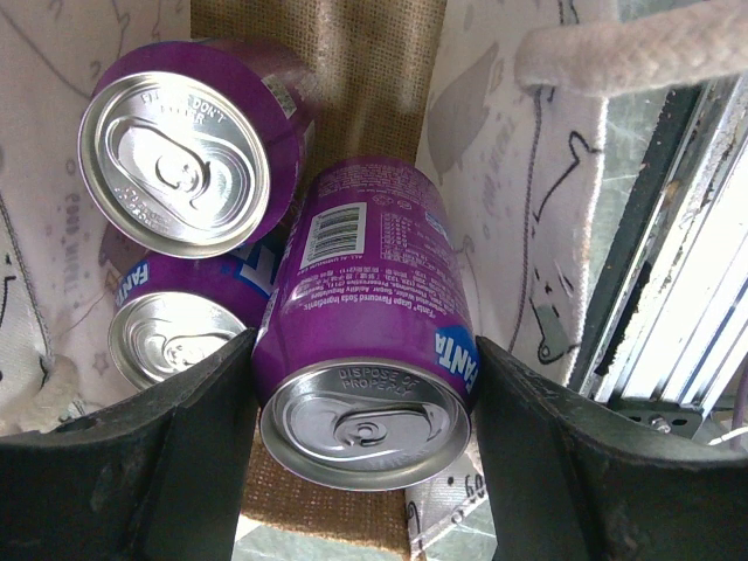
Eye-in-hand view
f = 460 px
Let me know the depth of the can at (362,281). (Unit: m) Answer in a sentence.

The depth of the can at (362,281) is 0.117 metres.

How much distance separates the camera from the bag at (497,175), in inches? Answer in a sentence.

Relative to the camera, the bag at (497,175) sits at a depth of 5.5 inches.

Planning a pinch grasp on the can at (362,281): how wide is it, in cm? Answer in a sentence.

The can at (362,281) measures 5.8 centimetres across.

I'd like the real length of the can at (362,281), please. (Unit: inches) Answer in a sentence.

Tip to tip, the can at (362,281) measures about 4.4 inches.

